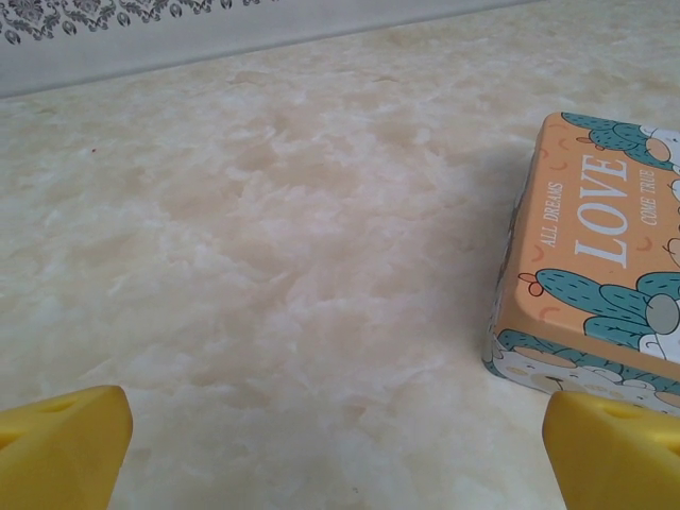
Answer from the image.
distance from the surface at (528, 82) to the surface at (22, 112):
0.54 meters.
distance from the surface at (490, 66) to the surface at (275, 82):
0.24 meters.
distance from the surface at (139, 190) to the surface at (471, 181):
0.28 meters.
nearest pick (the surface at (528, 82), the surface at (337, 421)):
The surface at (337, 421).
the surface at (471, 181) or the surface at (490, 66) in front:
The surface at (471, 181).
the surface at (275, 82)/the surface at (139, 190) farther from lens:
The surface at (275, 82).
